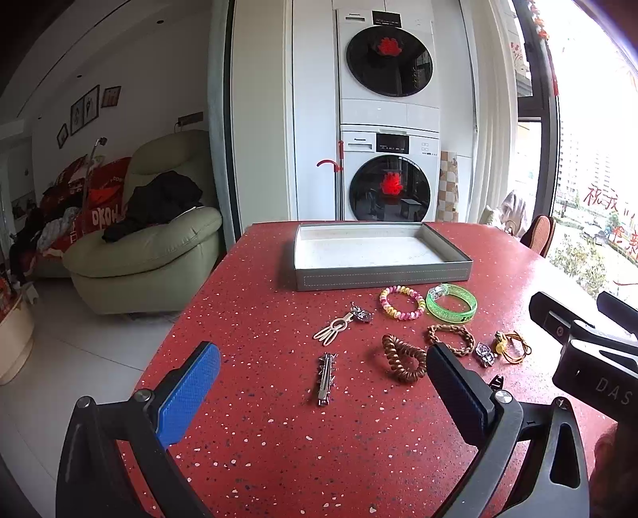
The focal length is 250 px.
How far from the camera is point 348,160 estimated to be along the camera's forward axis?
1282 millimetres

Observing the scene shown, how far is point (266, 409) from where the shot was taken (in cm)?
19.0

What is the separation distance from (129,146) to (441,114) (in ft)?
8.835

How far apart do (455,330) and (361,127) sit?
127.8 cm

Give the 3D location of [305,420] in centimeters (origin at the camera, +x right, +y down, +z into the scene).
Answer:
(-1.4, 12.5, 18.1)

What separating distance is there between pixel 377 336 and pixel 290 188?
1.052 meters

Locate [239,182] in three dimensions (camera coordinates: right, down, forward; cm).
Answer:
(-39.8, -43.8, 109.4)

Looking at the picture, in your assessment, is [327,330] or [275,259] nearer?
[327,330]

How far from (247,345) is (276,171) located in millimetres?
984

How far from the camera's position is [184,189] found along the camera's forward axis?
3.849 ft

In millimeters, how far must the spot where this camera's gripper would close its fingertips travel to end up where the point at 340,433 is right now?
104

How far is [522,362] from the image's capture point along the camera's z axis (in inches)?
8.01

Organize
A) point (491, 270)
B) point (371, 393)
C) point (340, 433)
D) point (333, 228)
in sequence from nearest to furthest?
point (340, 433) < point (371, 393) < point (491, 270) < point (333, 228)

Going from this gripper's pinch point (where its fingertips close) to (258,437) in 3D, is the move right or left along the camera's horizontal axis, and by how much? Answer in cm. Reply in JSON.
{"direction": "left", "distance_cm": 5.1}

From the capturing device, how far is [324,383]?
0.208 metres

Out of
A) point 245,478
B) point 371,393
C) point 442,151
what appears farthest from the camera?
point 442,151

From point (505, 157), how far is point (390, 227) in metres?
1.028

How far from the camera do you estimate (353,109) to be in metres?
1.141

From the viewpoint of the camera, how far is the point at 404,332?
275 millimetres

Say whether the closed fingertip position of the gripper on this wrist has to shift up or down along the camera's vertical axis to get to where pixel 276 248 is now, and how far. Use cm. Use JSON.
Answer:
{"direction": "up", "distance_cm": 8.6}

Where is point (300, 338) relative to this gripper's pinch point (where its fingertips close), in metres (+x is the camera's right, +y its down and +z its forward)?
(-0.024, 0.041, 0.143)

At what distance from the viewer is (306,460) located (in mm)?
147

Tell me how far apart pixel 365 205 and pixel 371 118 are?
527 millimetres

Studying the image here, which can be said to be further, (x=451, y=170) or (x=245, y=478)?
(x=451, y=170)

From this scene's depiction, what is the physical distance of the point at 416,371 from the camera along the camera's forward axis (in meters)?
0.208

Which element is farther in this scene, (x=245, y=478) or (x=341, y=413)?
(x=341, y=413)

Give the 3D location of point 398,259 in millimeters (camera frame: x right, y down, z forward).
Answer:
(142, -24, 438)
